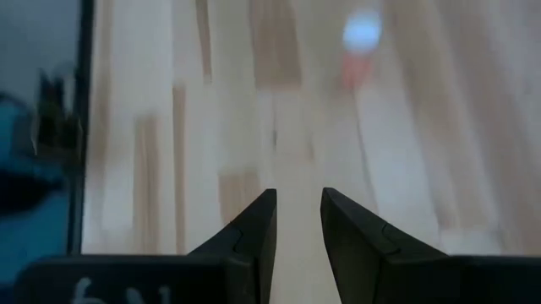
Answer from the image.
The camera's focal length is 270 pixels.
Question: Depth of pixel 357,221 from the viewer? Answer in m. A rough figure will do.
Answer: Somewhere near 0.08 m.

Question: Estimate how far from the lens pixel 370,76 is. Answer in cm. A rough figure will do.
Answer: The camera is 24 cm from pixel 370,76.

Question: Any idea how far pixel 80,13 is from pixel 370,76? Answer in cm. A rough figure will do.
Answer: Estimated: 32 cm.

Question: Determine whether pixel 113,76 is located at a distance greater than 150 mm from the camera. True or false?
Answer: True

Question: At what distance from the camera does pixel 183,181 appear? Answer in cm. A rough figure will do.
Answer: Its depth is about 25 cm.

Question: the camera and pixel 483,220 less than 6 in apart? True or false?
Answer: False

